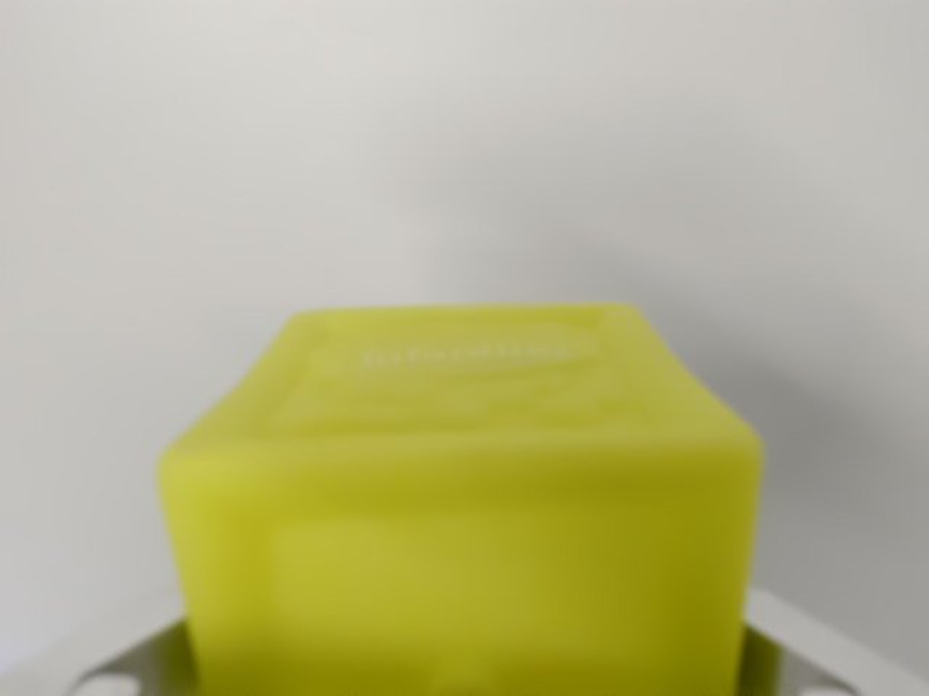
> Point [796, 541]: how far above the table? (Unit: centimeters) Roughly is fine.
It's 0 centimetres up.
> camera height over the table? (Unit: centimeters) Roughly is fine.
It's 24 centimetres up.
